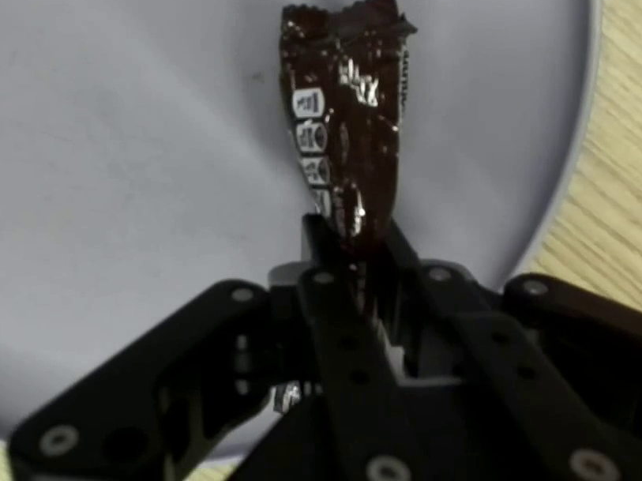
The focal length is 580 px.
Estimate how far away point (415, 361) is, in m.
0.13
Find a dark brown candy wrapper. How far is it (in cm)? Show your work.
Location: (343, 47)
Edges: (288, 115), (399, 124)
Size in pixels = √((399 − 288)² + (124 − 115)²) = 111 px
Real size ≈ 2.6 cm
Depth = focal length × real size ÷ size in pixels = 580 × 2.6 ÷ 111 = 13.6 cm
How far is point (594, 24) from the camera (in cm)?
15.7
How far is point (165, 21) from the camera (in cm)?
17.3
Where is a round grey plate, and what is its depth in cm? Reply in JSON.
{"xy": [16, 171], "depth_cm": 18.9}
